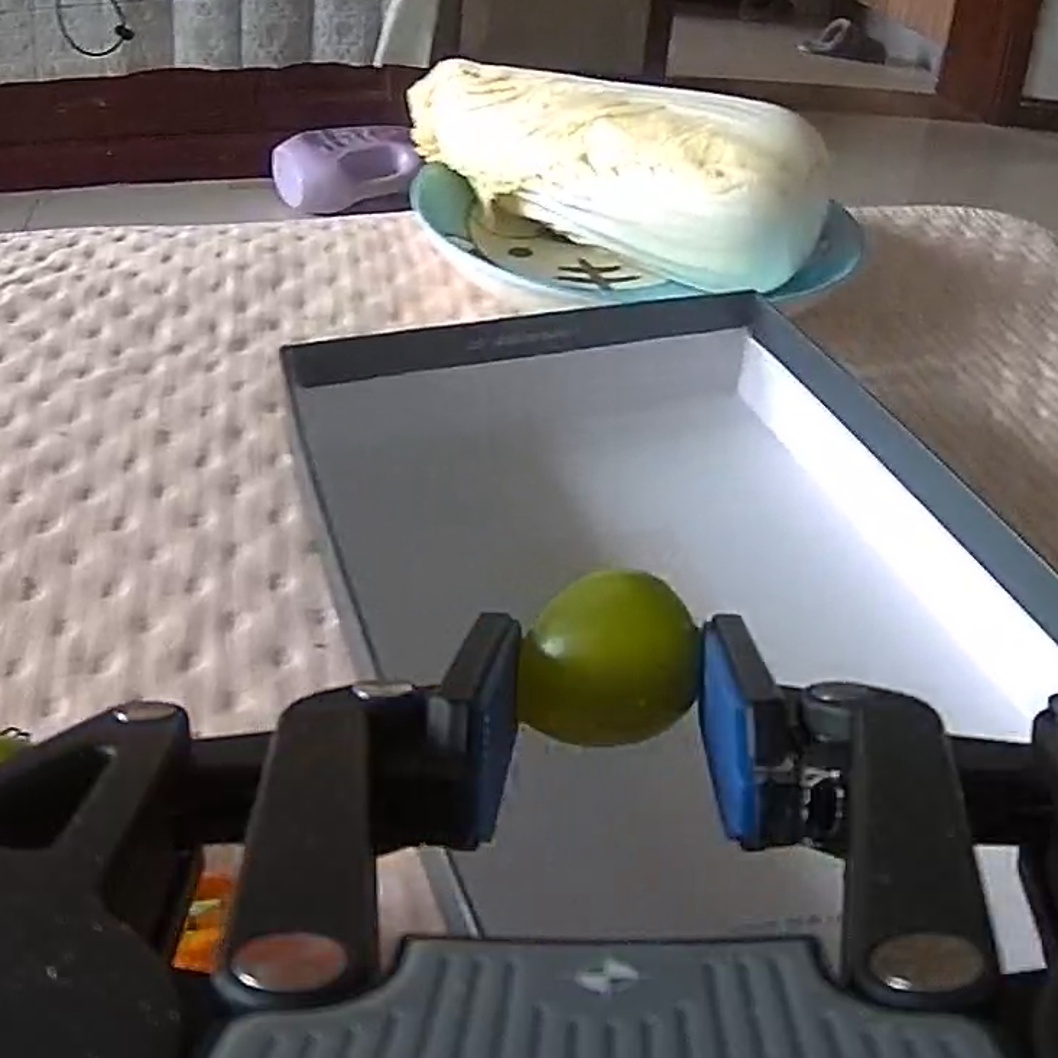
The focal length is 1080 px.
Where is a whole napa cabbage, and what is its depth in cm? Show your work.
Position in the image: (714, 190)
Endpoints: (605, 248), (628, 84)
Size in the image = sqrt((628 - 605)^2 + (248 - 84)^2) = 166 px
Real size ≈ 7.1 cm
Depth = focal length * real size / size in the image = 1080 * 7.1 / 166 = 46.2 cm
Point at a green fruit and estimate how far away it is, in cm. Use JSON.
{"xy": [610, 659], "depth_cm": 14.2}
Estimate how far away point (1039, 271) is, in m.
0.55
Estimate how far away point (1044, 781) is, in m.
0.09
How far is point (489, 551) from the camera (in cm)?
31.0
